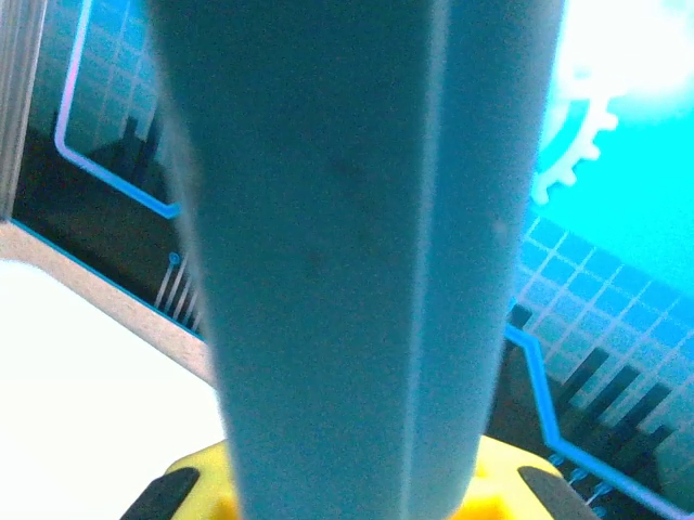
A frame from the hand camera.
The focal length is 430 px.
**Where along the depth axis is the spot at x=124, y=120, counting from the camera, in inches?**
24.0in

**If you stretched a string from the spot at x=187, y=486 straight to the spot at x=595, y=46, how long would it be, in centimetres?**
55.6cm

